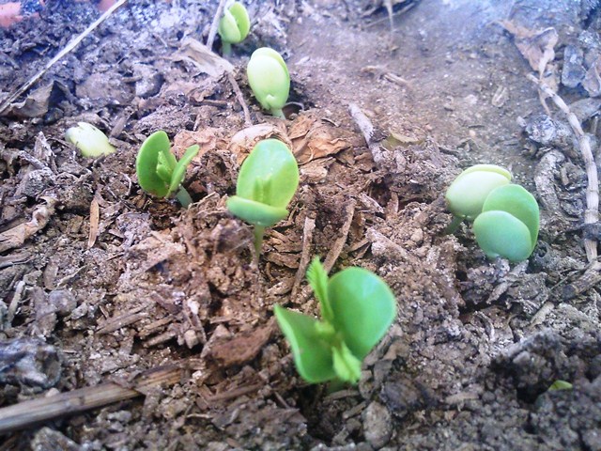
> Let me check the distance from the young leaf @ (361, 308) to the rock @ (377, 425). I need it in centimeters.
Roughly 3 centimeters in a straight line.
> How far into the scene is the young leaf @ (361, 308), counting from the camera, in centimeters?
Roughly 16 centimeters from the viewpoint.
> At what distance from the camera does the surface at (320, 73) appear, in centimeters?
Roughly 28 centimeters.
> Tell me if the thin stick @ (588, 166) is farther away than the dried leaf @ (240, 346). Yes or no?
yes
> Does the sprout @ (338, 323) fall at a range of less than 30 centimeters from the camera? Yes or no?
yes
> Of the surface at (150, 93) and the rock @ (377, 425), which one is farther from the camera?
The more distant is the surface at (150, 93).
